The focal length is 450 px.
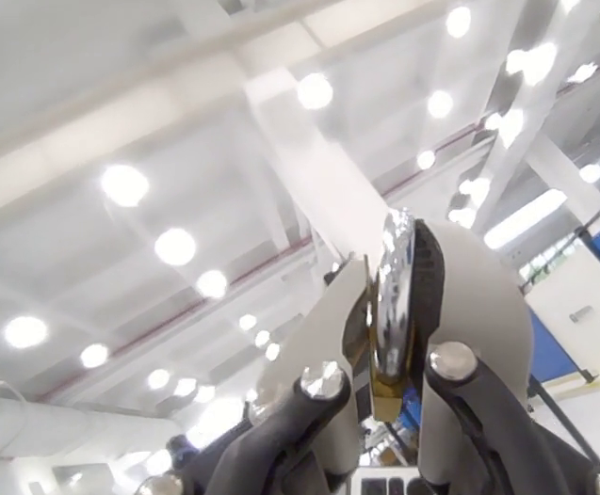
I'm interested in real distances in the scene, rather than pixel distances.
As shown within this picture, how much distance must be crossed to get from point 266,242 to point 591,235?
324.7 centimetres

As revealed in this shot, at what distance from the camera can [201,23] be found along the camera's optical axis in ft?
9.80

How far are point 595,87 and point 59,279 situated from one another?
19.457 feet

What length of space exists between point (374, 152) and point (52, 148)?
109.13 inches

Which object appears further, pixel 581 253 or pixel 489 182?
pixel 489 182

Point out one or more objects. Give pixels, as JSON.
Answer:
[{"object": "padlock", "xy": [377, 351]}]

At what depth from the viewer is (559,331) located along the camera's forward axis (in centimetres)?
375.7

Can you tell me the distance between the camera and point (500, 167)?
5289 millimetres

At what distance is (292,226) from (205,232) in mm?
997

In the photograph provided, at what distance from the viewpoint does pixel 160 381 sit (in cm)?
622.0

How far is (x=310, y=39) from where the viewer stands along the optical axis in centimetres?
293.2

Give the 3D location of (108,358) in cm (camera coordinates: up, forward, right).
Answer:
(-119.2, 532.4, -202.9)

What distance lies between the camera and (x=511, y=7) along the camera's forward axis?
12.197ft

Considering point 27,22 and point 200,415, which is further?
point 200,415

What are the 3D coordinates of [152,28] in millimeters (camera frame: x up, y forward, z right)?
(1306, 2946, -871)

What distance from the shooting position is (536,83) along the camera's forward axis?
4.28 metres

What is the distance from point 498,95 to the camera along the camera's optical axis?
189.45 inches

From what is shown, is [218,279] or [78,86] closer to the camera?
[78,86]
